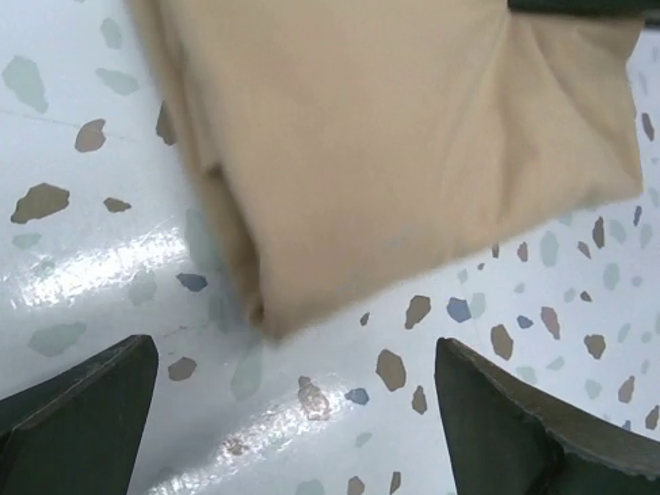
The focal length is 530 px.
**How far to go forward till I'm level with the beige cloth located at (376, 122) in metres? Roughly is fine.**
Roughly 0.12 meters.

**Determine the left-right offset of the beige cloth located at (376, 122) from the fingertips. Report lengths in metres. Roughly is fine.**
0.03 meters to the right.

